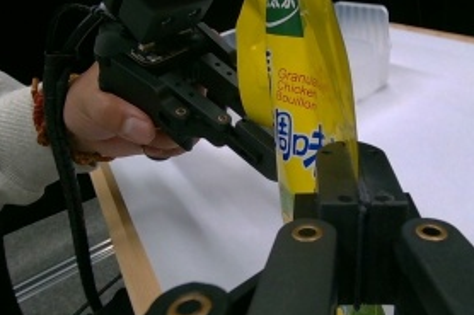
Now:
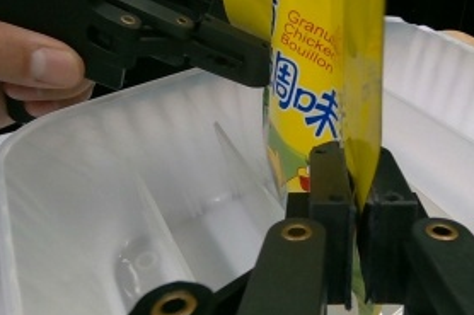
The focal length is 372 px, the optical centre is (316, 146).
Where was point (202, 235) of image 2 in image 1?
hidden
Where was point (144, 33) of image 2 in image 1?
moved
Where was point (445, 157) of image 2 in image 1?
[353, 55]
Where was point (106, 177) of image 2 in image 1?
hidden
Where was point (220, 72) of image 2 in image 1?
moved
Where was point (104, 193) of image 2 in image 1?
hidden
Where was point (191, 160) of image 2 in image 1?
hidden
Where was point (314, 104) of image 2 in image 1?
moved
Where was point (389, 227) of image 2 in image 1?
on the gripper
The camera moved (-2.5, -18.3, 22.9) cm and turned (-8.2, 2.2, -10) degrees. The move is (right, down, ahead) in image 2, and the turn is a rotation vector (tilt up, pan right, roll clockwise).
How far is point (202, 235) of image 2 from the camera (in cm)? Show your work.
Same point in image 1: hidden, so can't triangulate
Depth by eye ≈ 22.5 cm
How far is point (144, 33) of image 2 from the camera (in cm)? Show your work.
Same point in image 1: it moved, so can't triangulate
Depth by eye ≈ 14.7 cm
